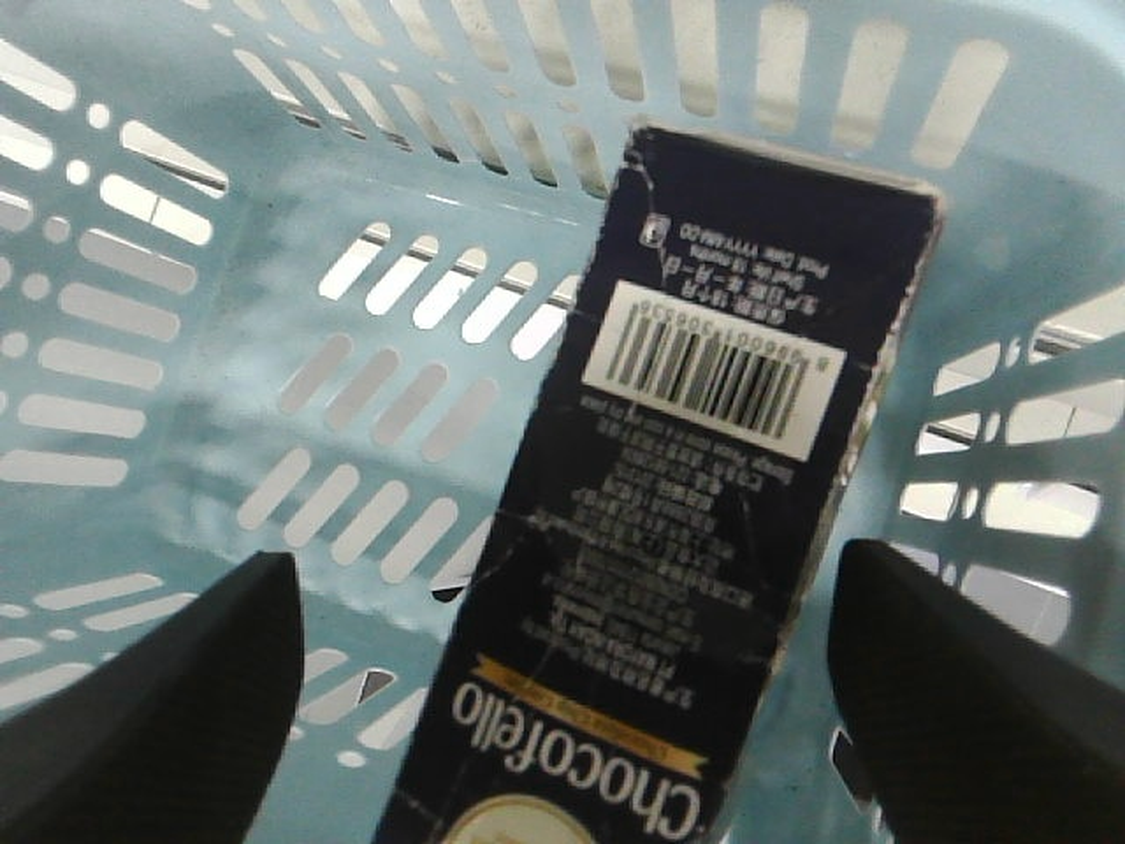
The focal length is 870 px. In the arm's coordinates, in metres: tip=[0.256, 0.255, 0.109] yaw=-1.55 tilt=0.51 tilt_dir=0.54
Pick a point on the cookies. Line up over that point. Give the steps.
Cookies: at (704, 510)
Where the gripper would land: (563, 615)
Gap right in the image ≈ 0.019 m
Gap up in the image ≈ 0.016 m
Image right, in the arm's axes = (cos(yaw), sin(yaw)) = (cos(-1.55), sin(-1.55)) = (0.021, -1.000)
Image up, in the arm's axes = (-sin(yaw), cos(yaw)) = (1.000, 0.021)
Move = gap right × image right + gap up × image up = 0.019 × (0.021, -1.000) + 0.016 × (1.000, 0.021) = (0.016, -0.019) m
Goal = tip + move = (0.256, 0.255) + (0.016, -0.019) = (0.272, 0.236) m
Length of the move = √(0.016² + (-0.019)²) = 0.025 m
Lined up already (within 0.02 m)? 0.025 ≥ 0.02, so no
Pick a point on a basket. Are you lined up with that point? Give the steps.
Basket: at (213, 352)
Where the gripper would land: (563, 615)
Gap right in the image ≈ -0.168 m
Gap up in the image ≈ 0.057 m
Image right, in the arm's axes = (cos(yaw), sin(yaw)) = (cos(-1.55), sin(-1.55)) = (0.021, -1.000)
Image up, in the arm's axes = (-sin(yaw), cos(yaw)) = (1.000, 0.021)
Move = gap right × image right + gap up × image up = -0.168 × (0.021, -1.000) + 0.057 × (1.000, 0.021) = (0.053, 0.169) m
Goal = tip + move = (0.256, 0.255) + (0.053, 0.169) = (0.309, 0.424) m
Length of the move = √(0.053² + 0.169²) = 0.177 m
Lined up (within 0.02 m)? 0.177 ≥ 0.02, so no
